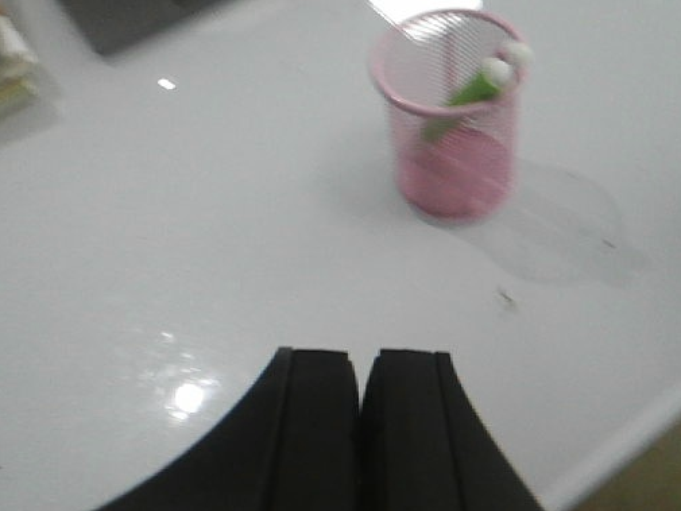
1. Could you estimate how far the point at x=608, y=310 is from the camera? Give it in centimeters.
Its depth is about 37.9 cm.
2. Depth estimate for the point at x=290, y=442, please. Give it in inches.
Its depth is about 3.5 in.
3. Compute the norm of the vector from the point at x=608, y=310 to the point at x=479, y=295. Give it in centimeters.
The distance is about 7.4 cm.
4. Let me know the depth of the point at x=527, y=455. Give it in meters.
The camera is 0.342 m from the point at x=527, y=455.
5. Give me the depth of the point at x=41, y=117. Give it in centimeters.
Maybe 56.2 cm.
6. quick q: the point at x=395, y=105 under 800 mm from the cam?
Yes.
